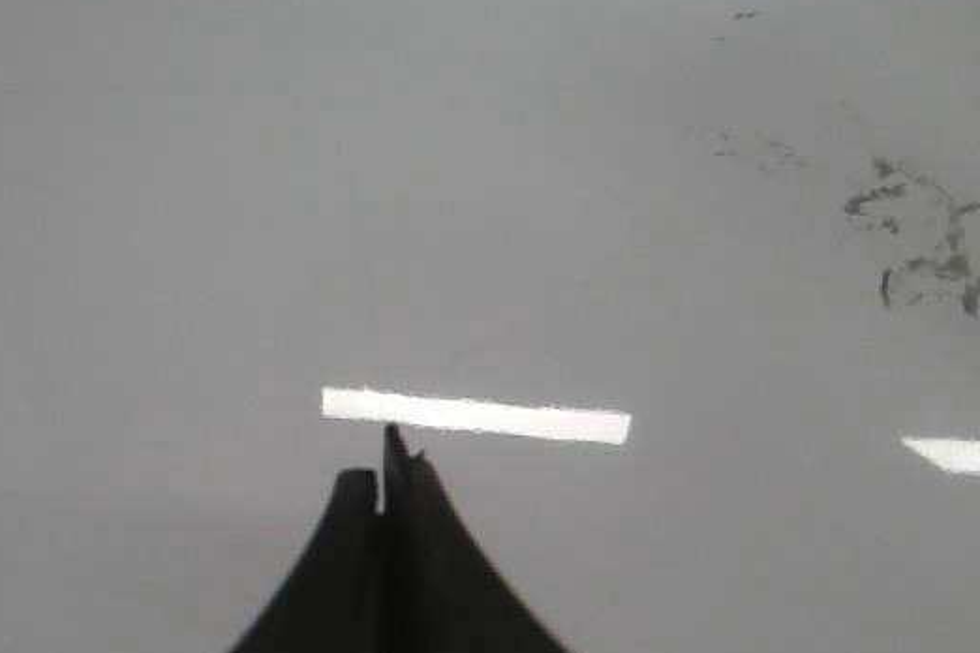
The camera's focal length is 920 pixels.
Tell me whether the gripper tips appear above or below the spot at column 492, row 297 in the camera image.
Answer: below
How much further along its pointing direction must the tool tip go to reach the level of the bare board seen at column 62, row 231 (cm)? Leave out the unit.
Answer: 24
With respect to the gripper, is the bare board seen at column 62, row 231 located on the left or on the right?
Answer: left
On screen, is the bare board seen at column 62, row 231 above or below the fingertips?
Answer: above
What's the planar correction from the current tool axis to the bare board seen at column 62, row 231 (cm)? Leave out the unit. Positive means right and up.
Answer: -12, -4
